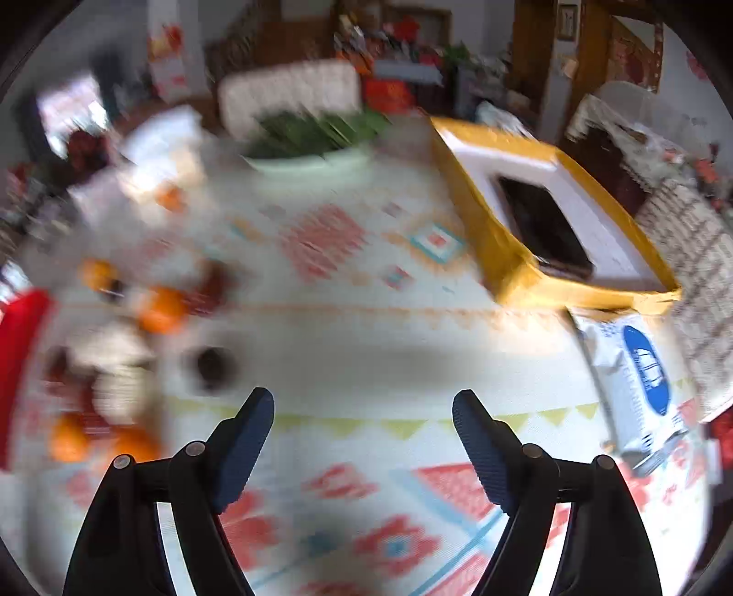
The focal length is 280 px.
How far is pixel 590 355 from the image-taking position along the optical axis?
0.472ft

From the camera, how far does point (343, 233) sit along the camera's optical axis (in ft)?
0.73

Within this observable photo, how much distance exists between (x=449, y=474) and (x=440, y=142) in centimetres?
32.6

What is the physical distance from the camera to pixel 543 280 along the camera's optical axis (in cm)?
13.9

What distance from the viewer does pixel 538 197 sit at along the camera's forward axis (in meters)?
0.25

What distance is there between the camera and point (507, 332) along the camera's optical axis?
165 millimetres

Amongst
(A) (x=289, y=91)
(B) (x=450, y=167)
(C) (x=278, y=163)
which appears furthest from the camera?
(A) (x=289, y=91)

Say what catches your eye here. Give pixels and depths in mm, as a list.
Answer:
- yellow box [518, 275]: 146 mm
- dark phone [545, 234]: 210 mm

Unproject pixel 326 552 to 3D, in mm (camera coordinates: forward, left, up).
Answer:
(95, 16, -108)

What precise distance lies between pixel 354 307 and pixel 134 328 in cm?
14.9

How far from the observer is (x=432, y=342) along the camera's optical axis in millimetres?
162

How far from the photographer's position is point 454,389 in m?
0.14

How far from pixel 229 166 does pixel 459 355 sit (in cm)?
37.9

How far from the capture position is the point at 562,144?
166.9 cm

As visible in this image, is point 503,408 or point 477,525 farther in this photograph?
point 503,408

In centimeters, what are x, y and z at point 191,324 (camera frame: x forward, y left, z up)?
(17.0, 11.8, -0.5)

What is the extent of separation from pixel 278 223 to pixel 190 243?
0.09 metres

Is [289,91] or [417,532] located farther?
[289,91]
